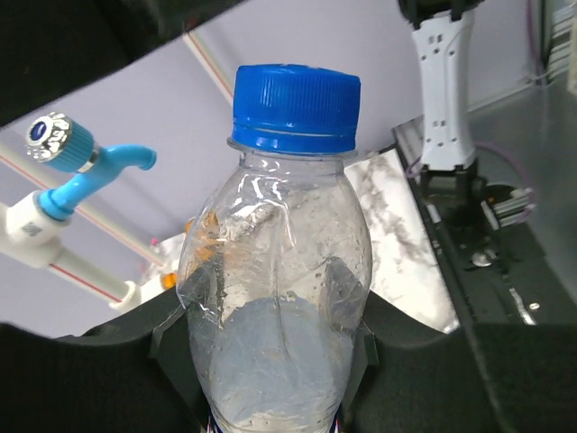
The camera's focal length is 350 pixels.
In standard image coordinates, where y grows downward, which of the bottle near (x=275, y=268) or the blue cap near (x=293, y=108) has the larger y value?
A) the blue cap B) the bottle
B)
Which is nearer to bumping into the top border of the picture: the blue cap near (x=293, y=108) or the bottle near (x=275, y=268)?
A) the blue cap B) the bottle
A)
